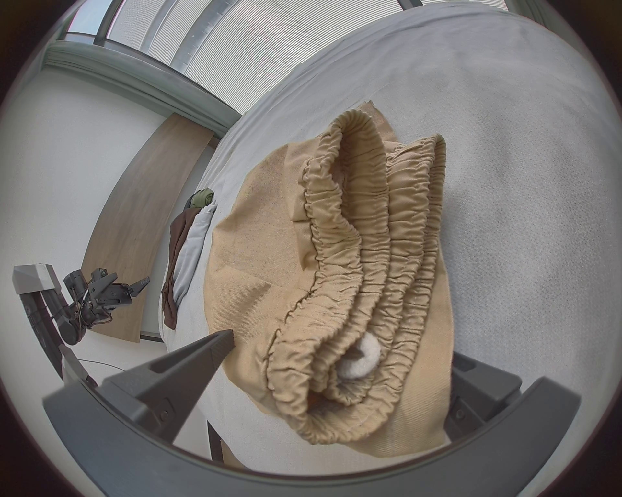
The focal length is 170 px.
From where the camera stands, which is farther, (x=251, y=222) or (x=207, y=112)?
(x=207, y=112)

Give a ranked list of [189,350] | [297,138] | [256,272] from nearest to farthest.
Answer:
[189,350] → [256,272] → [297,138]

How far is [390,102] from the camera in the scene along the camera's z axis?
0.420 ft

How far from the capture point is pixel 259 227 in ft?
0.470

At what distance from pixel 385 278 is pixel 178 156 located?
1.367 m

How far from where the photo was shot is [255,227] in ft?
0.474

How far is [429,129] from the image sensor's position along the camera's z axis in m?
0.096

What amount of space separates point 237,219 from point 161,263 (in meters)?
0.948

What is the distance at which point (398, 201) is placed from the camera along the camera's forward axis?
2.85 inches

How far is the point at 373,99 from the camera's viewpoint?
14.6 cm

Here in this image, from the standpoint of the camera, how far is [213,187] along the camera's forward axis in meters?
0.534

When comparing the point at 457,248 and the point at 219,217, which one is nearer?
the point at 457,248

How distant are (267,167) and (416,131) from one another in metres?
0.138

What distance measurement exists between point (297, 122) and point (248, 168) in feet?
0.474

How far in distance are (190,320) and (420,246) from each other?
42.0 cm

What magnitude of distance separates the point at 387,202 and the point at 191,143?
4.736 ft

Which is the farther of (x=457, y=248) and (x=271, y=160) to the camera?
(x=271, y=160)

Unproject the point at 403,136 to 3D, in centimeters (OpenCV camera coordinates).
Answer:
(7.6, -9.2, 11.1)

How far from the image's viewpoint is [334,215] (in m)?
0.073

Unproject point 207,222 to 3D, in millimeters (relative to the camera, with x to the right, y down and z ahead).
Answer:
(-273, -69, 401)

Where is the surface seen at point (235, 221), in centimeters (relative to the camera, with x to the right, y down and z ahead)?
(-7.2, -2.6, 15.0)

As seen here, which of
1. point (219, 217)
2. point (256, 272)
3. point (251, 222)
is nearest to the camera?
point (256, 272)

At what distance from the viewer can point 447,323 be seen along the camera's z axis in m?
0.063
